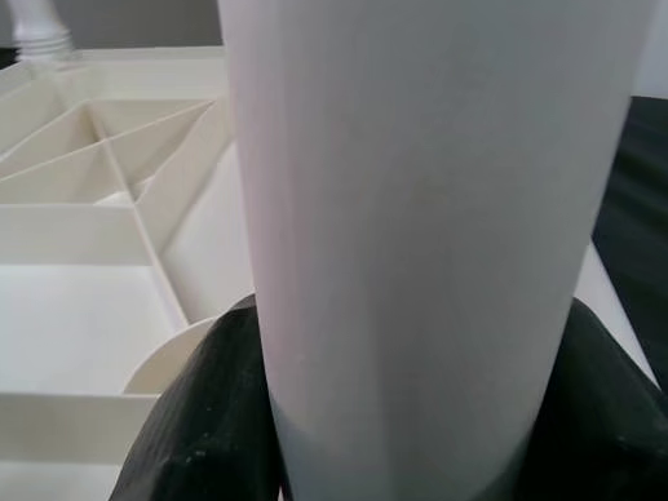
Question: What distance separates the point at [260, 367] from the camera (cm)?
Answer: 6.5 cm

Question: What distance separates the point at [250, 338] from the camera (cm)?
Answer: 6.8 cm

Question: What distance separates the point at [257, 357] from the camera (cm)?
Answer: 6.6 cm

Question: What distance separates the point at [235, 320] from the camera (cm)?
Answer: 7.1 cm

Question: What distance separates the point at [326, 255] from the camera (cm)?
Answer: 5.1 cm

